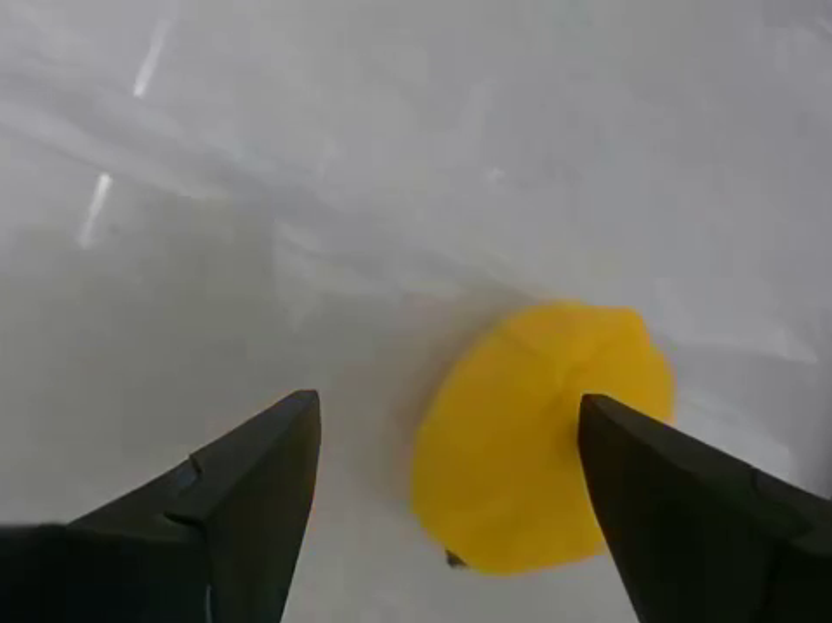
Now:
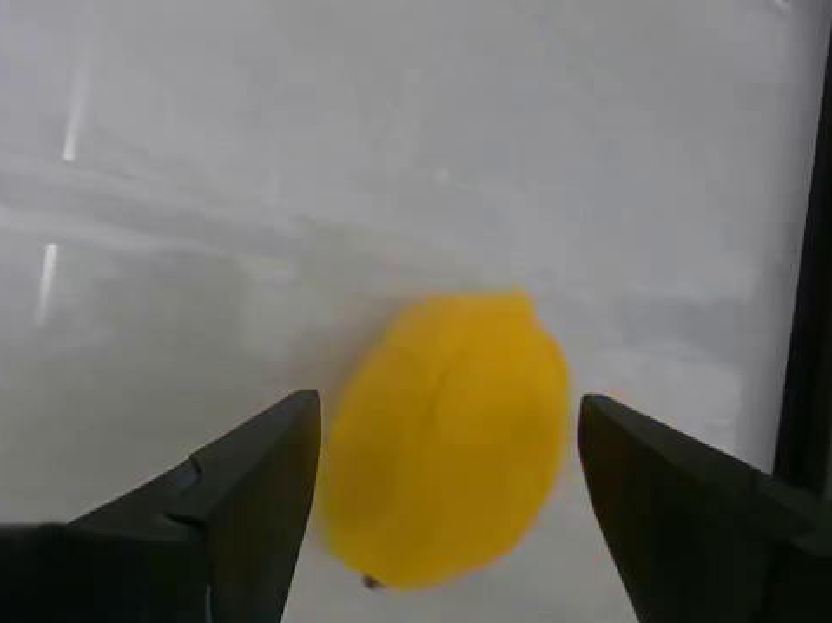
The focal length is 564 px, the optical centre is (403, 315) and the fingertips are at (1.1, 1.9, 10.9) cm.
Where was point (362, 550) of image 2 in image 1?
[449, 531]
